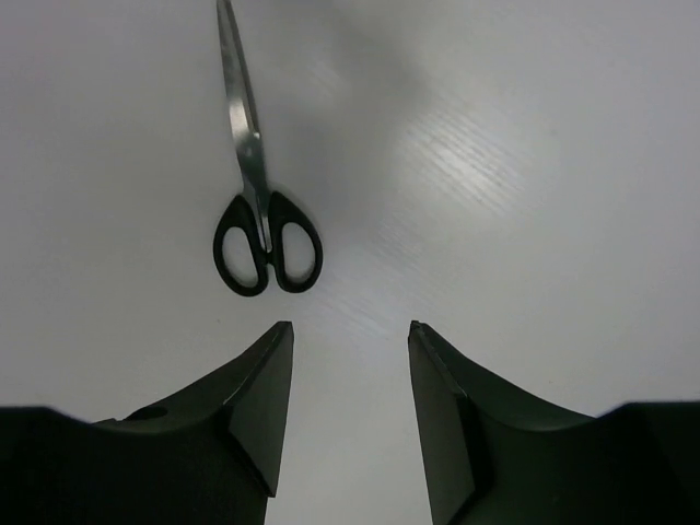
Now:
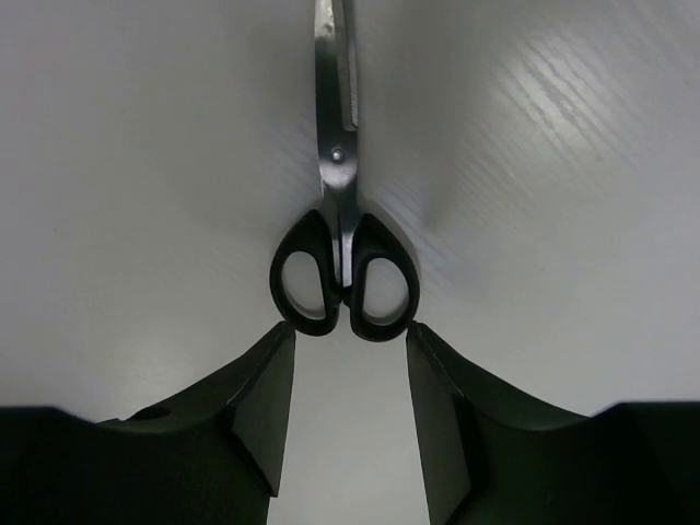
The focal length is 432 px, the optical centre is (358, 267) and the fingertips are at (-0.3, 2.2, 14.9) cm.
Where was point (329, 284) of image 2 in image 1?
[258, 252]
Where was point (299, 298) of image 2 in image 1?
[236, 267]
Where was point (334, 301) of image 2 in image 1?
[262, 265]
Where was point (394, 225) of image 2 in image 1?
[296, 199]
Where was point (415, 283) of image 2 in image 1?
[318, 242]
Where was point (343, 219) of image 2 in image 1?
[260, 199]
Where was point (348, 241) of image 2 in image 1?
[265, 213]
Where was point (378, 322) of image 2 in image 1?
[297, 280]
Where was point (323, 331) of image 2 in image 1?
[256, 292]
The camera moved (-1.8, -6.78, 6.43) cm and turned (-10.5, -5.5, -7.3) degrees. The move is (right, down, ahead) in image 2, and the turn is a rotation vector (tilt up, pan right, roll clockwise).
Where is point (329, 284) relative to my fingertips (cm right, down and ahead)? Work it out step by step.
Same point in image 1: (258, 252)
Lens distortion: small
Corrected for the turn = (258, 252) rotated by (10.5, 5.5, 7.3) degrees = (307, 162)
Parallax in y = 162 − 284 = -122 px
Pixels from centre = 162 − 267 = -105 px
Depth = (focal length × move down − pixels from centre × move ahead) ÷ parallax = (432 × (-6.78) − (-105) × 6.43) ÷ (-122) = (-2928.96 − (-675.15)) ÷ (-122) = -2253.81 ÷ (-122) = 18.5 cm
Right of the camera = (x − centre x) × depth ÷ focal length = (329 − 358) × 18.5 ÷ 432 = -1.2 cm
Down from the camera = (y − centre y) × depth ÷ focal length = (284 − 267) × 18.5 ÷ 432 = 0.7 cm
From the fingertips = (right, down, depth) − fingertips = (-1.2, 0.7, 18.5) − (-0.3, 2.2, 14.9) = (-0.9, -1.5, 3.6) cm
Between the fingers? no
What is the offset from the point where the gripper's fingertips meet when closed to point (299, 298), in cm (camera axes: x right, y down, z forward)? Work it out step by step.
Same point in image 1: (236, 267)
Lens distortion: small
Corrected for the turn = (236, 267) rotated by (10.5, 5.5, 7.3) degrees = (284, 175)
Parallax in y = 175 − 298 = -123 px
Pixels from centre = 175 − 267 = -92 px
Depth = (focal length × move down − pixels from centre × move ahead) ÷ parallax = (432 × (-6.78) − (-92) × 6.43) ÷ (-123) = (-2928.96 − (-591.56)) ÷ (-123) = -2337.4 ÷ (-123) = 19.0 cm
Right of the camera = (x − centre x) × depth ÷ focal length = (299 − 358) × 19.0 ÷ 432 = -2.6 cm
Down from the camera = (y − centre y) × depth ÷ focal length = (298 − 267) × 19.0 ÷ 432 = 1.4 cm
From the fingertips = (right, down, depth) − fingertips = (-2.6, 1.4, 19.0) − (-0.3, 2.2, 14.9) = (-2.3, -0.8, 4.1) cm
Between the fingers? no
